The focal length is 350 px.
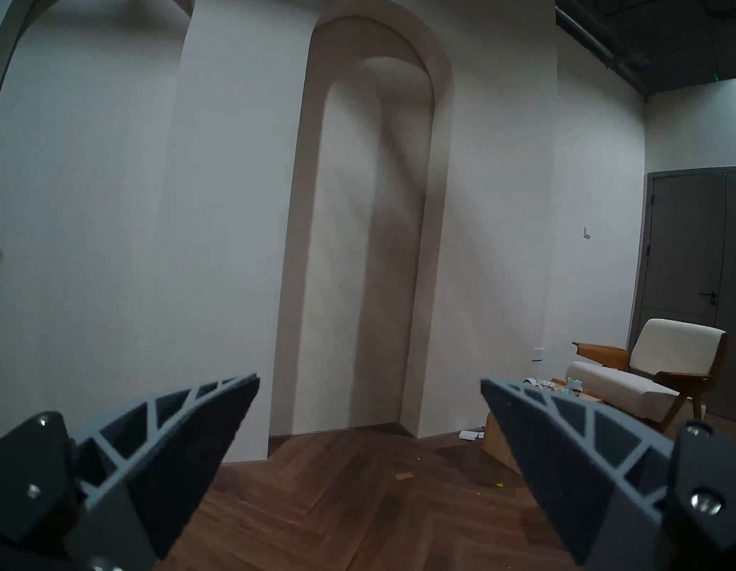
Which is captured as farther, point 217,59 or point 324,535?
point 217,59

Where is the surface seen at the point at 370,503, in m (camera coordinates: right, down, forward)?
(0.008, 0.819, 1.244)

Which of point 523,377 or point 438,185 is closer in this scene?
point 438,185

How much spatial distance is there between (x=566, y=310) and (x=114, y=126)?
10.282 feet

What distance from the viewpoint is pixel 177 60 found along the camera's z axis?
1.315 metres

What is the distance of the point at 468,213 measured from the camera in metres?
1.855

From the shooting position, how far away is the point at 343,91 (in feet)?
5.491

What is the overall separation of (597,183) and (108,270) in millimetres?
3522

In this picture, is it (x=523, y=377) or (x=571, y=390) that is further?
(x=523, y=377)

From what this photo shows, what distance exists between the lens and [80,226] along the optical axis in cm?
122.7

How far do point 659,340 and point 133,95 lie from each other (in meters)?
3.152

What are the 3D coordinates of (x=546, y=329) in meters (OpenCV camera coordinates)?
(1.375, 0.343, 2.584)

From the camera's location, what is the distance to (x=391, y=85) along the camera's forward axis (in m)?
1.793

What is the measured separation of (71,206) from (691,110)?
194.93 inches

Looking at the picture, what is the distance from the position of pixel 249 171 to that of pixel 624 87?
3855mm

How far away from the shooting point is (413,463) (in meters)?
1.560

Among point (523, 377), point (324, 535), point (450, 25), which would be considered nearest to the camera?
point (324, 535)

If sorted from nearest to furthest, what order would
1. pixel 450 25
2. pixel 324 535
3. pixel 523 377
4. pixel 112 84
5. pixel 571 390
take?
1. pixel 324 535
2. pixel 112 84
3. pixel 571 390
4. pixel 450 25
5. pixel 523 377

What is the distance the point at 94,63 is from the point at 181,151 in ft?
1.982

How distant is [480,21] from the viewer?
70.87 inches

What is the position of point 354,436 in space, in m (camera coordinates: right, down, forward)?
(-0.069, 0.780, 1.750)

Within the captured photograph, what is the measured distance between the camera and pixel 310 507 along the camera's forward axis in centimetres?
117.8

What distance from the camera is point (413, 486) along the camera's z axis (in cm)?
137.7
